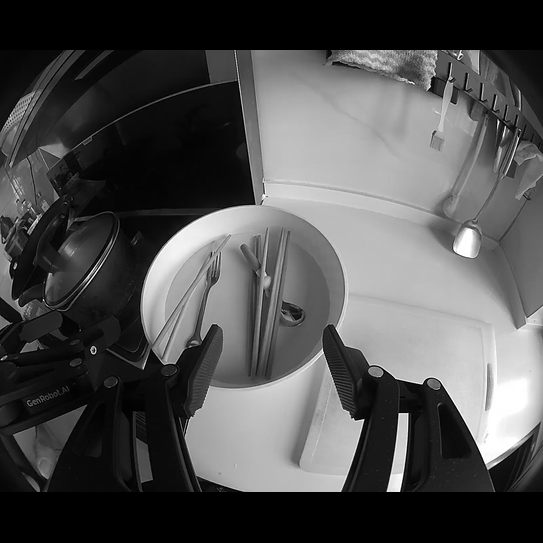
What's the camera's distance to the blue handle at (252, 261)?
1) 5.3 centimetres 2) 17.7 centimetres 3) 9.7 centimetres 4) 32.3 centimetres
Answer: 4
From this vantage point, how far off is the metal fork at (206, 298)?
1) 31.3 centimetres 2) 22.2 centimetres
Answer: 1
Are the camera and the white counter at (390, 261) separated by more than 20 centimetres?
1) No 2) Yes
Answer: 2
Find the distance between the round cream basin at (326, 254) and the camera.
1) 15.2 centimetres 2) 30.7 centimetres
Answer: 2
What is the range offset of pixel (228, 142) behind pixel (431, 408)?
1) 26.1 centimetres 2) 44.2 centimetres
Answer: 1
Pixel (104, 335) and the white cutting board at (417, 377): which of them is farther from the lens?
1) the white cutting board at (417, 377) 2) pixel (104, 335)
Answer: 1
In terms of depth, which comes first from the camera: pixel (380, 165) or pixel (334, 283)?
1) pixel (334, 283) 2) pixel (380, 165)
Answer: 1
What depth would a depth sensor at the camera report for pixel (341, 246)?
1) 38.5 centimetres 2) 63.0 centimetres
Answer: 1
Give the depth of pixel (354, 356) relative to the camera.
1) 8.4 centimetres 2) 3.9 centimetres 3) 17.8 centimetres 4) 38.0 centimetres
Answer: 1
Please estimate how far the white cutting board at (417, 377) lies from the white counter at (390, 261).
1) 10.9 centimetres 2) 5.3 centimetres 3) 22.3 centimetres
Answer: 3
